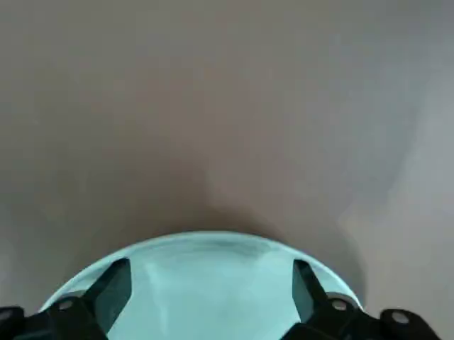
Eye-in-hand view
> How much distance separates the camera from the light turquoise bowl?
Around 15.5cm.
